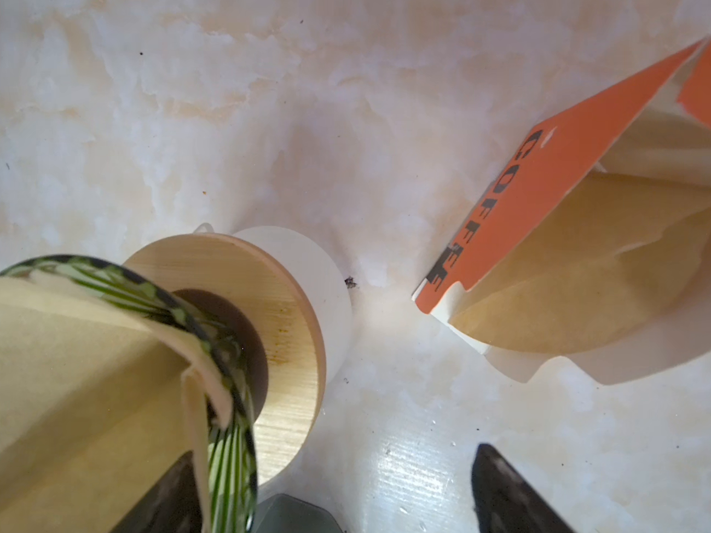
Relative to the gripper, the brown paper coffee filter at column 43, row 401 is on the left.
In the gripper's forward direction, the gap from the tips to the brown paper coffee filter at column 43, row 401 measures 0.8 in.
